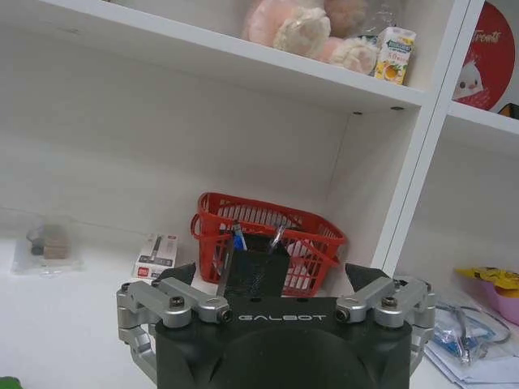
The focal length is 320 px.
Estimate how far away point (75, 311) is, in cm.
34.0
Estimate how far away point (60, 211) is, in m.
0.57
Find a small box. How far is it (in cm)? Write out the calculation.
Location: (157, 255)
Opposite edges: (140, 254), (175, 259)
Size in the image = sqrt((175 - 140)**2 + (259 - 254)**2) = 35 px
Actual size ~ 5.2 cm
Depth = focal length * actual size / size in the image = 320 * 5.2 / 35 = 47.5 cm
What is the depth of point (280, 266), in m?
0.36
